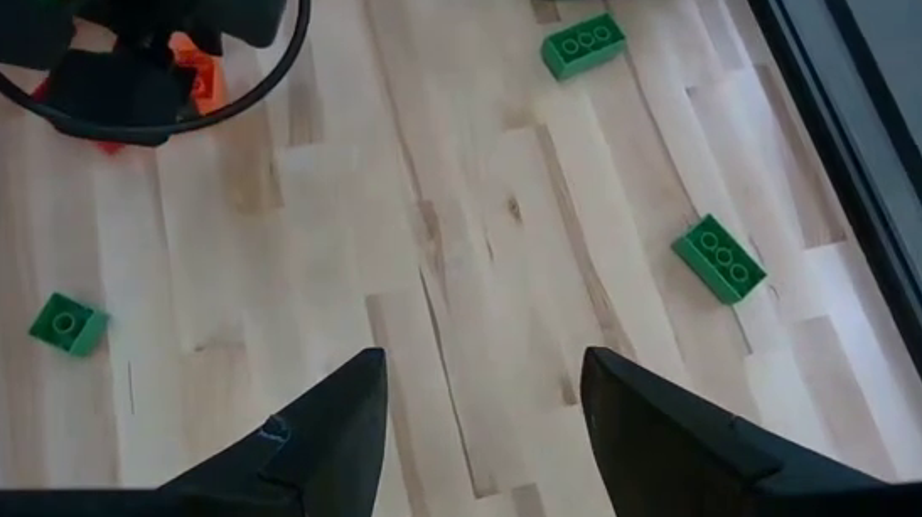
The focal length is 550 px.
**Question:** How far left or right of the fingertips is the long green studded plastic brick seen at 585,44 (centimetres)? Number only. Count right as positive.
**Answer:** +10.4

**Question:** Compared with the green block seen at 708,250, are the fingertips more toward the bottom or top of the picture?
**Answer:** Bottom.

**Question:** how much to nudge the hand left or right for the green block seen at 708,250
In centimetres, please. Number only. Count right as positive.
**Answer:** +18.7

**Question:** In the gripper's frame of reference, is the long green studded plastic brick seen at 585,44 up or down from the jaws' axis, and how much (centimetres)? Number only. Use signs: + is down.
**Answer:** -8.0

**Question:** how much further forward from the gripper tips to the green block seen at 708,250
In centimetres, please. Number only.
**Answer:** 30.0

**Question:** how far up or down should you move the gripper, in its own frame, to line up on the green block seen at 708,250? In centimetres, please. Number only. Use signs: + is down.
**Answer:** +6.7

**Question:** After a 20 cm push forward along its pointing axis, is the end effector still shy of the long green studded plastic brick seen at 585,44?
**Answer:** Yep.

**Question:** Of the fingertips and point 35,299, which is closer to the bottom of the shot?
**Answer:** The fingertips.

